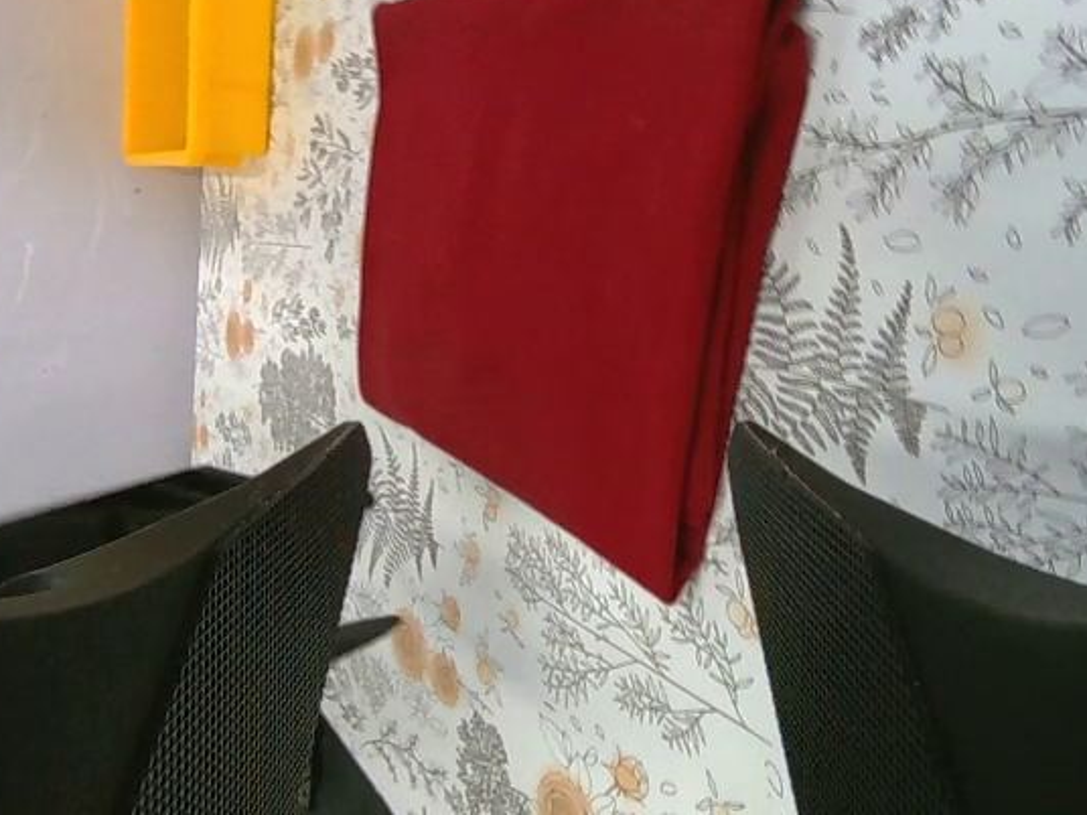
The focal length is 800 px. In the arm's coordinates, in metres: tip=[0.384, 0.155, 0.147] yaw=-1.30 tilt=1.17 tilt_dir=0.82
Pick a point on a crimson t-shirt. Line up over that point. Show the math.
Crimson t-shirt: pixel (554, 187)
Spot straight below the gripper: (901, 413)
Gap right in the picture ≈ -0.129 m
Gap up in the picture ≈ 0.086 m
Picture right, in the arm's axes = (cos(yaw), sin(yaw)) = (cos(-1.30), sin(-1.30)) = (0.267, -0.964)
Picture up, in the arm's axes = (-sin(yaw), cos(yaw)) = (0.964, 0.267)
Move = gap right × picture right + gap up × picture up = -0.129 × (0.267, -0.964) + 0.086 × (0.964, 0.267) = (0.048, 0.147) m
Goal = tip + move = (0.384, 0.155) + (0.048, 0.147) = (0.432, 0.302) m
Distance to move = √(0.048² + 0.147²) = 0.155 m
Already lined up (within 0.02 m)? 0.155 ≥ 0.02, so no
